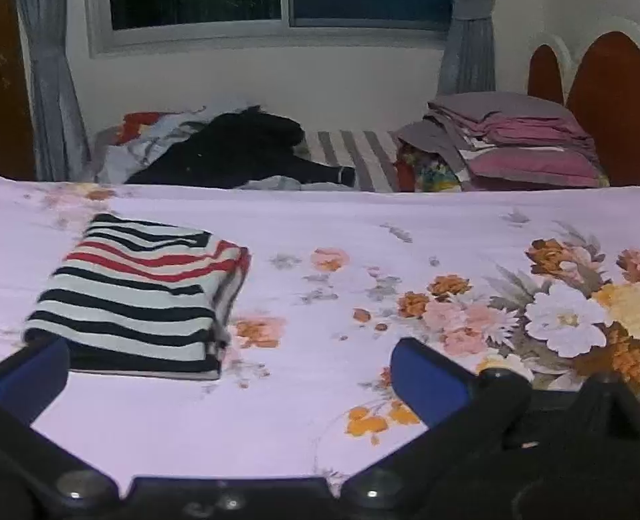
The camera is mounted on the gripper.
The range from the camera to point (437, 380) is 0.10 m.
From the camera's viewpoint, the farther of point (588, 162) and point (455, 77) is point (455, 77).
The straight-line distance between point (493, 342) and point (63, 173) is 2.07 m.
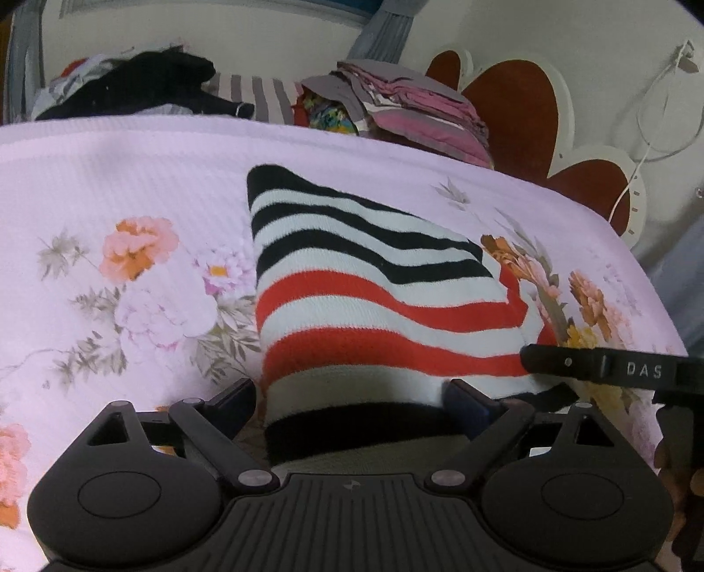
The range from the camera to point (421, 198) is 0.35 m.
From the camera's viewpoint, the farther of point (591, 333) and point (252, 375) is point (591, 333).
The straight-line distance between point (591, 333) and point (158, 367) is 0.43 m.
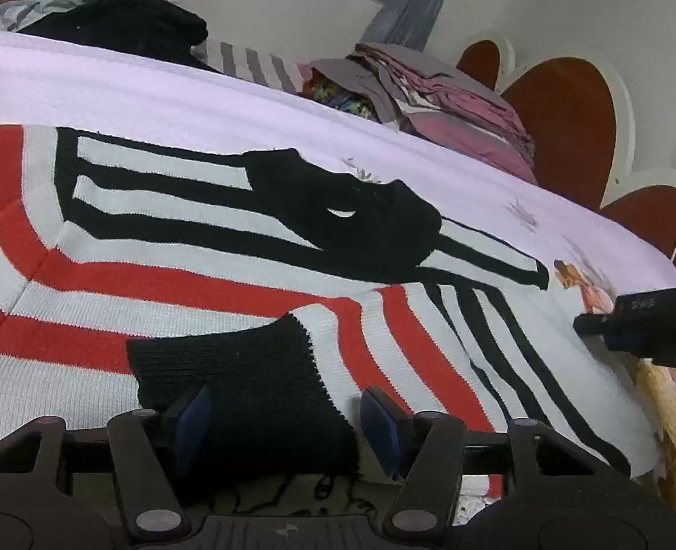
The range from the camera to point (113, 302) is 0.16 m.
From the camera's viewpoint, the farther of point (613, 235) and point (19, 282) is point (613, 235).
The straight-line distance between point (198, 267) and point (640, 319) is 0.30 m.
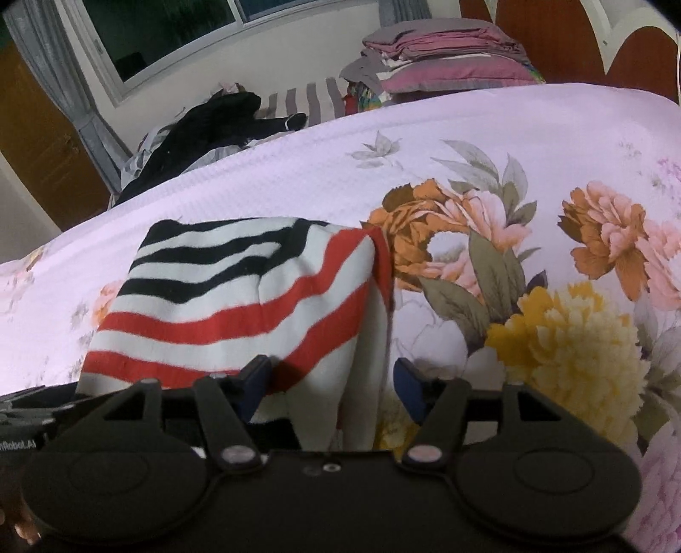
The range from the camera to point (402, 88) is 0.64 m.
From the camera's viewpoint, the farther of point (440, 238) and point (400, 173) is point (400, 173).
The straight-line distance between point (400, 173) and point (440, 238) is 0.09 m.
